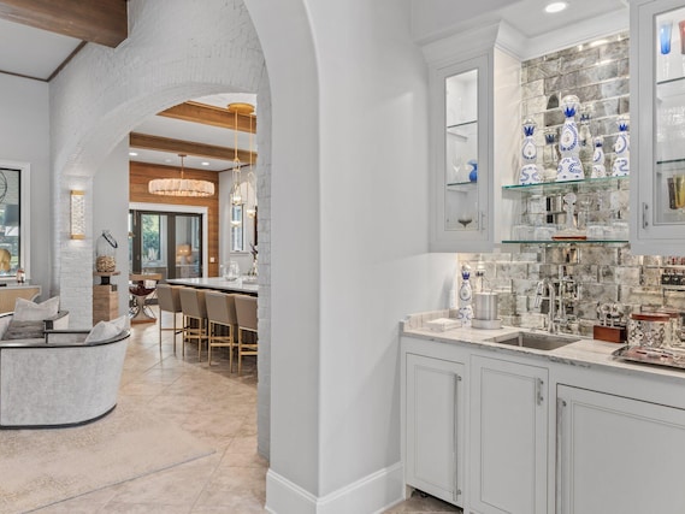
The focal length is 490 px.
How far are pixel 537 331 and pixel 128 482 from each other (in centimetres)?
249

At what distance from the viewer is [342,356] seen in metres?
2.43

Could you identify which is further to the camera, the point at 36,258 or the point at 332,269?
the point at 36,258

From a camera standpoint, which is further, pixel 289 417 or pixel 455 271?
pixel 455 271

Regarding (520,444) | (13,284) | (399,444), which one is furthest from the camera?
(13,284)

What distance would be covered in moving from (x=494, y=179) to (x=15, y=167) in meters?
6.60

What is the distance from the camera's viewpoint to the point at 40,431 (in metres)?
3.54

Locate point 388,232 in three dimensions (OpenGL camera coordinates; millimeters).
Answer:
(244, 129, -2664)

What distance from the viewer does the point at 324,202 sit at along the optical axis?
234 cm

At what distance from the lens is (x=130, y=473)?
2928 millimetres

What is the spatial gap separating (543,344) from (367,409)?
1.02 metres

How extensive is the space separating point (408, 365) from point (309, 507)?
871mm

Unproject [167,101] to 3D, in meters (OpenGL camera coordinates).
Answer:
(-1.69, 1.50, -4.73)

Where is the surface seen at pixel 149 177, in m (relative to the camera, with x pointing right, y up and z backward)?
(-4.31, 1.78, -10.92)

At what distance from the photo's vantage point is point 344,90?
2420mm

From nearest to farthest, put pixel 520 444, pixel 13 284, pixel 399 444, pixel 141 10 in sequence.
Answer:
pixel 520 444 < pixel 399 444 < pixel 141 10 < pixel 13 284

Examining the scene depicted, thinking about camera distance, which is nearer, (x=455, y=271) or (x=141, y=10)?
(x=455, y=271)

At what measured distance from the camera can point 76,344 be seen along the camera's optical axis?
351cm

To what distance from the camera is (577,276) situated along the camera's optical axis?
107 inches

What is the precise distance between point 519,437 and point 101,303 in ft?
21.6

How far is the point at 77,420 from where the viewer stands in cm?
364

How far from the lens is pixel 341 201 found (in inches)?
95.1

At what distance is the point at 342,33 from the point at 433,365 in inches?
68.4
